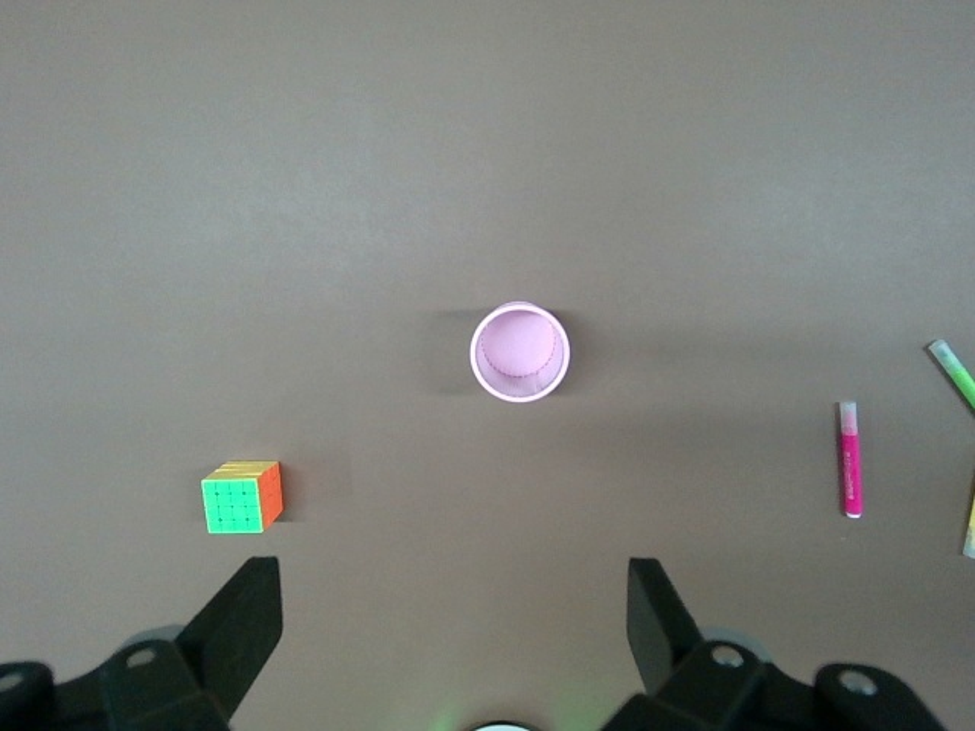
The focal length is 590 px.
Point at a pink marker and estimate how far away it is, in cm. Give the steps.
Pixel: (847, 407)
Edge pixels: (848, 402), (853, 516)
Size in the image = √((853 - 848)² + (516 - 402)²) = 114 px
True size ≈ 12.9 cm
Depth = focal length × true size / size in the image = 590 × 12.9 / 114 = 66.8 cm
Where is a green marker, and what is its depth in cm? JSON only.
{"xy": [939, 349], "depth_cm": 61.8}
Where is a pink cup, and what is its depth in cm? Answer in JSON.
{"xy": [520, 343], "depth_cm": 62.6}
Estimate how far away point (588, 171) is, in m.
0.601
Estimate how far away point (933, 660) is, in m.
0.686
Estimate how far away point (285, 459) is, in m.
0.666
